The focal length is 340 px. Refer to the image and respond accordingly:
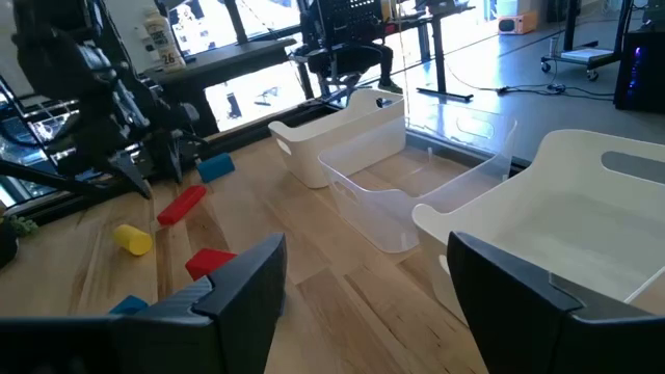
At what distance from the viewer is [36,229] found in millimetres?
599

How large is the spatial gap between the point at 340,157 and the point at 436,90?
334.0 cm

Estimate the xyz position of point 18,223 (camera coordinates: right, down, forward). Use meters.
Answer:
(-0.544, 0.061, 0.565)

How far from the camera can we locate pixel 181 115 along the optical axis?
0.483 meters

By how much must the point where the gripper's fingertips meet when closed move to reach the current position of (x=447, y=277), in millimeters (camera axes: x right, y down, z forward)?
(70, 48, 139)

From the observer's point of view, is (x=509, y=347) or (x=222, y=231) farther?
(x=222, y=231)

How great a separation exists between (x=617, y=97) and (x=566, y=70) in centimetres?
107.5

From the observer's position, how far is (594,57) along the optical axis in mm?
3017

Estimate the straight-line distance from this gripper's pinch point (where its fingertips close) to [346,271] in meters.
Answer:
0.234

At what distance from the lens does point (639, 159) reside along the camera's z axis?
0.932 feet

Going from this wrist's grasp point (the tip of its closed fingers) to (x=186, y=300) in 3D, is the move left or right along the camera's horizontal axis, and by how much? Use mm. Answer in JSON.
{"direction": "left", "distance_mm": 39}

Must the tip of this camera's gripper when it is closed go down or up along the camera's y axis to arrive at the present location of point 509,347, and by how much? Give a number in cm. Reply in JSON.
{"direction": "down", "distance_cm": 1.8}

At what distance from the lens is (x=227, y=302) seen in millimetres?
63

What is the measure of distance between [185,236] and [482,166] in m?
0.391

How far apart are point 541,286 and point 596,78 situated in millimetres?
3771

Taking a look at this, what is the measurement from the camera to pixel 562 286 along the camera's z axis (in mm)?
69

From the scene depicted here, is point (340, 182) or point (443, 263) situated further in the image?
point (340, 182)

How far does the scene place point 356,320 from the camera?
28.1 centimetres

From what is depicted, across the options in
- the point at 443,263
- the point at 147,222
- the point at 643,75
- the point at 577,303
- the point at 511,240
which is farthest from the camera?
the point at 643,75

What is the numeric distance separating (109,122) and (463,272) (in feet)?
1.547

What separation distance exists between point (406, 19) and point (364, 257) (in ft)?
9.218

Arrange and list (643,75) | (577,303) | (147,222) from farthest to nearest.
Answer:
1. (643,75)
2. (147,222)
3. (577,303)

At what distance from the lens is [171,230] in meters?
0.491

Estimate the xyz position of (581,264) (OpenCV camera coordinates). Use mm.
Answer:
(200, 63, 276)

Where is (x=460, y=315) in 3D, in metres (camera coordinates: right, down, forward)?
(0.095, 0.099, 0.260)

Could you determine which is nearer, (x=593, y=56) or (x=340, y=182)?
(x=340, y=182)

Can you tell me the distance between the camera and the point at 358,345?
261mm
